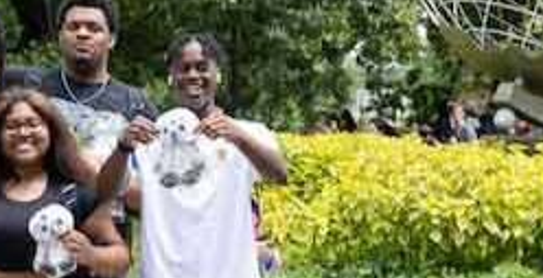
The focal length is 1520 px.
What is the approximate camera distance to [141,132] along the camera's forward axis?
4.26 m

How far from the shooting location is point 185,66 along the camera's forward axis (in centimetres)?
471

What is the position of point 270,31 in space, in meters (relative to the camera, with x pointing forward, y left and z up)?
(15.72, 0.01, 1.11)

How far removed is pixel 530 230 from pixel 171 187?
3.83m

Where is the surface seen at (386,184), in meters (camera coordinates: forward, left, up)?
(8.68, -0.65, -0.26)

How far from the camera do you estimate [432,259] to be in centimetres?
827

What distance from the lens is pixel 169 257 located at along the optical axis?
4.46 metres

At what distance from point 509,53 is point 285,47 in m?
5.41

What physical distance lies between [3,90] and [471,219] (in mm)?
4021

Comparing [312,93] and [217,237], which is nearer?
[217,237]

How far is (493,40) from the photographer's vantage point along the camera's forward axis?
10.9 meters

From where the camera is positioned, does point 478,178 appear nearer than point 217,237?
No

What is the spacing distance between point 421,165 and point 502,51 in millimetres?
2143

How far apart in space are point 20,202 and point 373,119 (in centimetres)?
2433

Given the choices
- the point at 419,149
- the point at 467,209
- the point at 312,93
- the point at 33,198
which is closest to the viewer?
the point at 33,198

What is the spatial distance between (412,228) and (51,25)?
8.79 meters

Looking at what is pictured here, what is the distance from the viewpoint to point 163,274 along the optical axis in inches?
176

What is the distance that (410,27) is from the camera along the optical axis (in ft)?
57.2

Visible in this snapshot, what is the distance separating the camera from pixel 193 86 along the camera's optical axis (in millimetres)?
4701

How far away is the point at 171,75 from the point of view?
4.81 m

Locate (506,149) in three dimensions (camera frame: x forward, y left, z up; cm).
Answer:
(1008, -155, -7)

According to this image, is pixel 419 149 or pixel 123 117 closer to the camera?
pixel 123 117

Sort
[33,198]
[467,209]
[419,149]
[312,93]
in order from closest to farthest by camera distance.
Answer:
[33,198] → [467,209] → [419,149] → [312,93]
